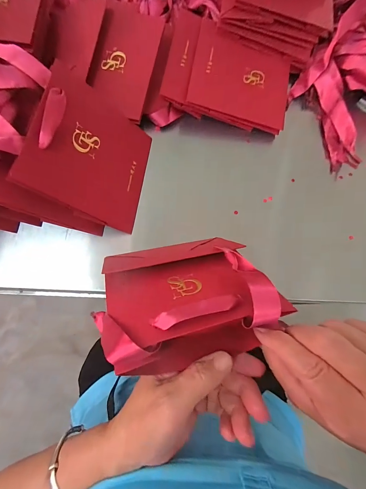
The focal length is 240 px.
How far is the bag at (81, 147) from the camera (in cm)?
27.1
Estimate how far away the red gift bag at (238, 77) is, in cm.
33.4
